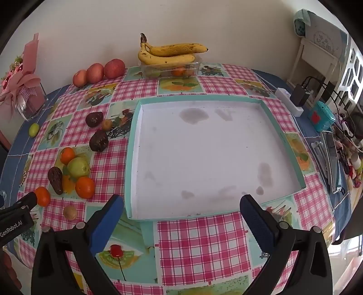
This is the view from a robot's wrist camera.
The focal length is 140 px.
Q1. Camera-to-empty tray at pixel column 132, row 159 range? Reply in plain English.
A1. Seen from the camera, the empty tray at pixel column 132, row 159 lies at a depth of 21.0 centimeters.

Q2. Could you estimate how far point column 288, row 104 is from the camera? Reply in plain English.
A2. Point column 288, row 104 has a depth from the camera of 32.1 centimeters.

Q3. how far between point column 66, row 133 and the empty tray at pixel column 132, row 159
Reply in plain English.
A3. The distance of point column 66, row 133 from the empty tray at pixel column 132, row 159 is about 23.0 centimeters.

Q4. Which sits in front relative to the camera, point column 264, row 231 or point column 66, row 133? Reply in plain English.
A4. Looking at point column 264, row 231 and point column 66, row 133, the camera sits closer to point column 264, row 231.

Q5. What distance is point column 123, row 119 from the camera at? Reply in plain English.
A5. Point column 123, row 119 lies at roughly 28.0 centimeters from the camera.

